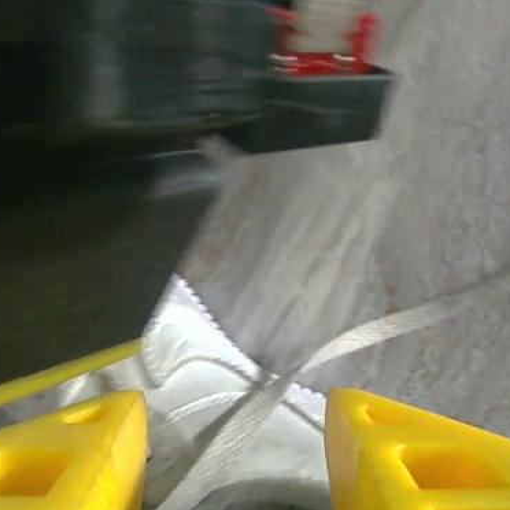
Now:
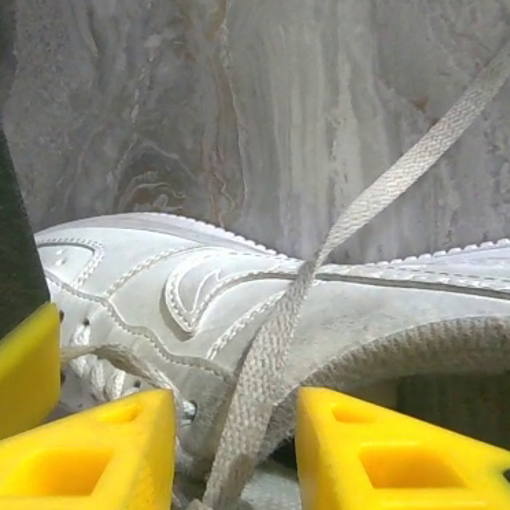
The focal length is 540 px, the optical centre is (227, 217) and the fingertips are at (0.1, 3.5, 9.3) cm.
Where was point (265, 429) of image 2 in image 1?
[201, 502]
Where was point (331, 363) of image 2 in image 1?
[266, 478]
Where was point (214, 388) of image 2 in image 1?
[171, 448]
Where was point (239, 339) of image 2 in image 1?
[202, 416]
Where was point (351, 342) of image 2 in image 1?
[289, 469]
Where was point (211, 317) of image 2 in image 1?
[178, 380]
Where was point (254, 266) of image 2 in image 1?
[221, 352]
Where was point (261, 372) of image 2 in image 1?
[220, 457]
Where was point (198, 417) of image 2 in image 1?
[150, 465]
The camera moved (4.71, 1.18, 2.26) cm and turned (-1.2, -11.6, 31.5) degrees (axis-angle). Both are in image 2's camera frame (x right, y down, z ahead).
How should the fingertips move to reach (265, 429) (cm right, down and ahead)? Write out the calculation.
Match in image 1: (201, 502)
Lens distortion: small
With the camera's turn undone = (201, 502) rotated by (1.2, 11.6, -31.5) degrees = (461, 440)
Shift in x = 461 - 265 = 196 px
Pixels from centre = 461 - 227 = 234 px
Depth = (focal length × move right - pixels from centre × move ahead) / shift = (540 × 4.71 - 234 × 2.26) / 196 = (2543.4 - 528.84) / 196 = 2014.56 / 196 = 10.3 cm
Right of the camera = (x - centre x) × depth / focal length = (265 - 227) × 10.3 / 540 = 0.7 cm
Down from the camera = (y - centre y) × depth / focal length = (429 - 217) × 10.3 / 540 = 4.0 cm
From the fingertips = (right, down, depth) - fingertips = (0.7, 4.0, 10.3) - (0.1, 3.5, 9.3) = (0.6, 0.5, 1.0) cm
Would closing now pinch that exact spot? maybe
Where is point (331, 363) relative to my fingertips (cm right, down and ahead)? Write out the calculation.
Match in image 1: (266, 478)
Lens distortion: small
With the camera's turn undone = (266, 478) rotated by (1.2, 11.6, -31.5) degrees = (510, 388)
Shift in x = 510 - 331 = 179 px
Pixels from centre = 510 - 227 = 283 px
Depth = (focal length × move right - pixels from centre × move ahead) / shift = (540 × 4.71 - 283 × 2.26) / 179 = (2543.4 - 639.58) / 179 = 1903.82 / 179 = 10.6 cm
Right of the camera = (x - centre x) × depth / focal length = (331 - 227) × 10.6 / 540 = 2.0 cm
Down from the camera = (y - centre y) × depth / focal length = (363 - 217) × 10.6 / 540 = 2.9 cm
From the fingertips = (right, down, depth) - fingertips = (2.0, 2.9, 10.6) - (0.1, 3.5, 9.3) = (1.9, -0.6, 1.3) cm
Would closing now pinch that exact spot? maybe
